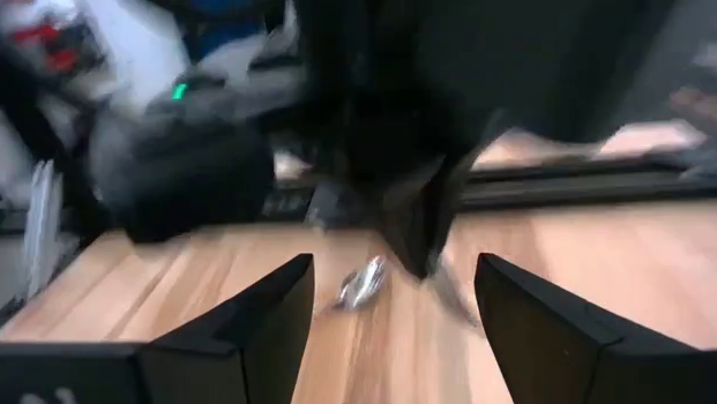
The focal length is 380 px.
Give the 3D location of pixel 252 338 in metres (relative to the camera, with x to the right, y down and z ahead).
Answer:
(-0.017, 0.022, 0.060)

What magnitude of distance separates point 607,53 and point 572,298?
47 millimetres

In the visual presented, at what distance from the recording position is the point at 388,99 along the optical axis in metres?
0.111

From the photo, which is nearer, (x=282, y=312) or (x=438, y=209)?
(x=282, y=312)

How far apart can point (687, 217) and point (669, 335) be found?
0.490 feet

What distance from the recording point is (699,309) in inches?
10.26

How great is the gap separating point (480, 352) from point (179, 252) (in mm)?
357

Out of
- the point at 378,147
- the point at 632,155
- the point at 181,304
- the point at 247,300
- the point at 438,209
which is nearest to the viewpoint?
the point at 247,300

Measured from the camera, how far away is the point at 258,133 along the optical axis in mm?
86

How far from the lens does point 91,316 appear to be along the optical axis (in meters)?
0.378

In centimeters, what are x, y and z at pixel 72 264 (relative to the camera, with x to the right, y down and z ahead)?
(-35.8, 7.9, 46.6)

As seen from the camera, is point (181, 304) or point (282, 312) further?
point (181, 304)

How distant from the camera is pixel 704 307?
26.1 cm

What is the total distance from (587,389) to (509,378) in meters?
0.027

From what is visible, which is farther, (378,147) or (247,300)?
(378,147)

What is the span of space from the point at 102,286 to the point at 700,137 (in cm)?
69.0

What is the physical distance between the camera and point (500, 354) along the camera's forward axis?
9.0 centimetres

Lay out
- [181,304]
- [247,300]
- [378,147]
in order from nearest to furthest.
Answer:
[247,300], [378,147], [181,304]

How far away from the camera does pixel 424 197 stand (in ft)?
0.493

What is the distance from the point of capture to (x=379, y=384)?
258mm

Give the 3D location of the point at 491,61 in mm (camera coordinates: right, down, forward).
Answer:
(29, -31, 83)

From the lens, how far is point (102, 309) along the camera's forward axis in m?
0.383

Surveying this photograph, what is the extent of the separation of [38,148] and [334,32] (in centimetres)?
50.5
